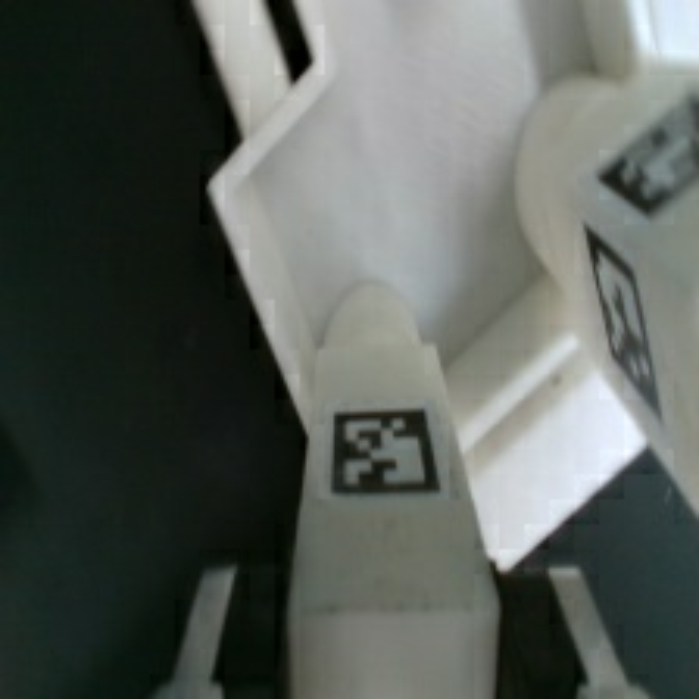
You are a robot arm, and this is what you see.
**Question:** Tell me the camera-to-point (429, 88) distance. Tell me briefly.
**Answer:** In camera coordinates, point (429, 88) has a depth of 14.1 cm.

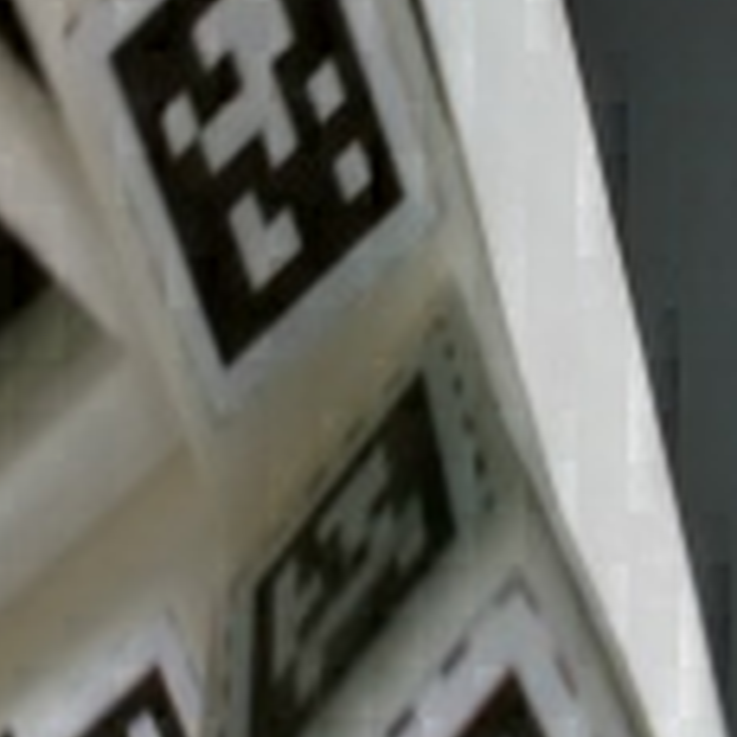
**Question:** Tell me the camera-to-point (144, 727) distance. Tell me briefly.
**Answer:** In camera coordinates, point (144, 727) has a depth of 10.5 cm.

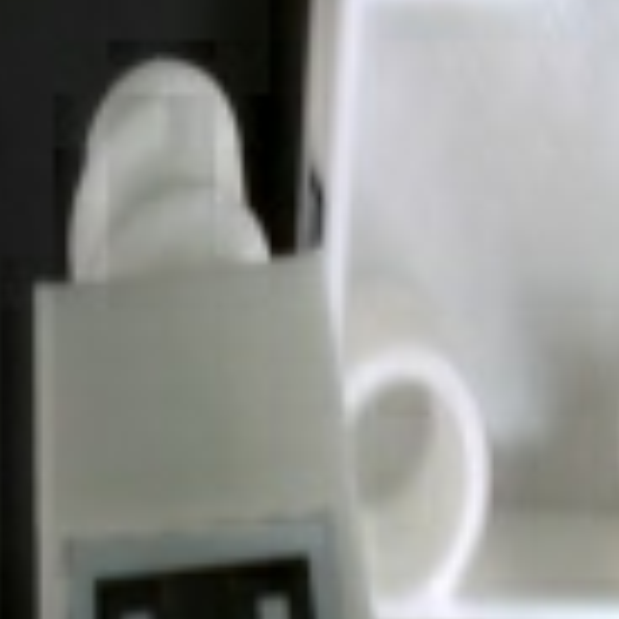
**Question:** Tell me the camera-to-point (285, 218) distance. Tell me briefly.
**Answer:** In camera coordinates, point (285, 218) has a depth of 22.0 cm.

